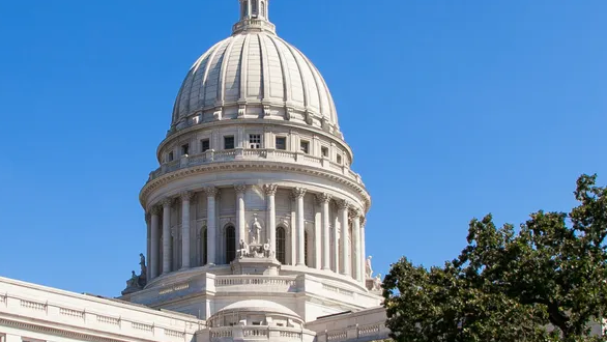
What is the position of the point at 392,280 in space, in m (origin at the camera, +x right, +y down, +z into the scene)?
(4.04, 5.00, 59.63)

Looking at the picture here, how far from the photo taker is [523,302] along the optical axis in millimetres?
57095

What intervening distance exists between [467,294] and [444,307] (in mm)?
1102

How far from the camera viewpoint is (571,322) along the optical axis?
2239 inches

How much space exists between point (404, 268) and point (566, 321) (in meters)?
7.46

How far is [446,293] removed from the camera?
5707 centimetres

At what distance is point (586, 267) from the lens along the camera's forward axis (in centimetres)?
5583

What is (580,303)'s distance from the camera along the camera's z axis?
182 ft

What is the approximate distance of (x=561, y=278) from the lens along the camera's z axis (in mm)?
56659

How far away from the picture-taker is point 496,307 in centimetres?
5477

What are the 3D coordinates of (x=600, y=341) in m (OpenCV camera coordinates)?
(12.65, 7.28, 56.08)

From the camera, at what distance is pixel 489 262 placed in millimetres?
58036

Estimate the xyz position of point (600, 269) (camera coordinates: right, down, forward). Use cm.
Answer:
(1270, 425, 5640)

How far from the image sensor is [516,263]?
56.8 m
